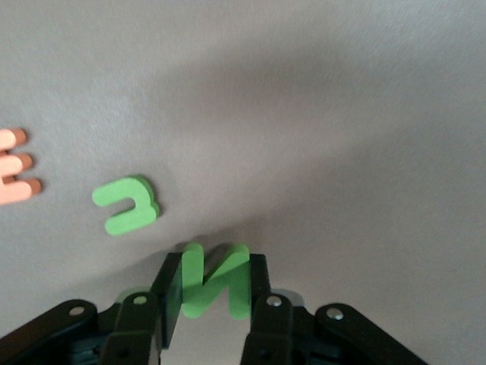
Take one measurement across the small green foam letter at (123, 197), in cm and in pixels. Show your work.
Physical size: about 2.3 cm
Edge pixels: (117, 180), (135, 229)
Size in the image = sqrt((135 - 117)^2 + (229 - 180)^2) = 52 px
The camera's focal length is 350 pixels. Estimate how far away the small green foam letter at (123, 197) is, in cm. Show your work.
Distance = focal length * physical size / size in the image = 350 * 2.3 / 52 = 15.5 cm
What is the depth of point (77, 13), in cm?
15.0
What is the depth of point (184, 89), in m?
0.155
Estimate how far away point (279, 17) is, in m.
0.153
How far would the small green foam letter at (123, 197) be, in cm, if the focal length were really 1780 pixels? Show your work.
Distance = focal length * physical size / size in the image = 1780 * 2.3 / 52 = 78.7 cm
